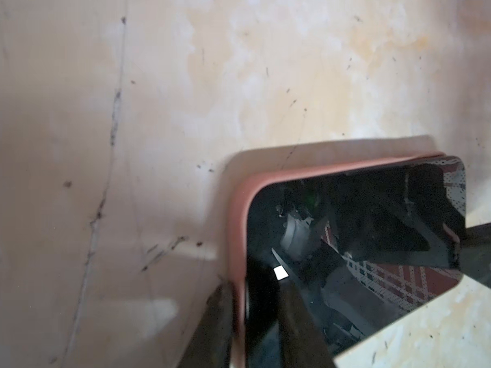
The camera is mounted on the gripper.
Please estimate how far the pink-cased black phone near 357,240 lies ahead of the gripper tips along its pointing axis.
1.0 inches
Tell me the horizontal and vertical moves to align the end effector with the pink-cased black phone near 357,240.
right 1.7 inches; up 0.1 inches
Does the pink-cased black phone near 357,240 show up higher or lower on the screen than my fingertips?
higher
